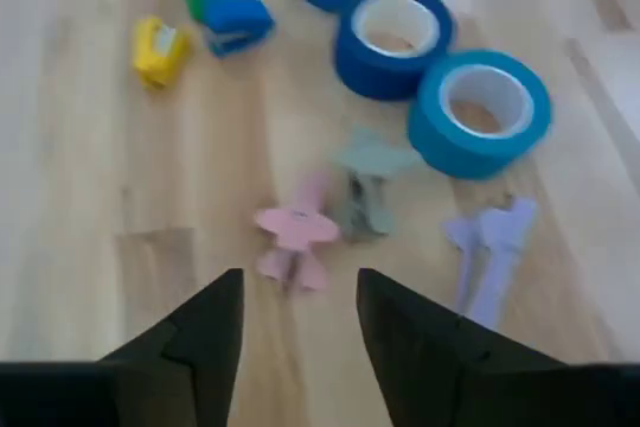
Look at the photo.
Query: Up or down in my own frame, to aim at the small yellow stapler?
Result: Go up to aim at the small yellow stapler.
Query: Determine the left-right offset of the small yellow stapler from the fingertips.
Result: Something like 2.8 inches left.
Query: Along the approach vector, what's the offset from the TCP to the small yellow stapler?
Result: 5.6 inches along the approach axis.
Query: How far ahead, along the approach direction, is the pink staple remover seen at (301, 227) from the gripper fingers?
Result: Around 3.2 inches to go.
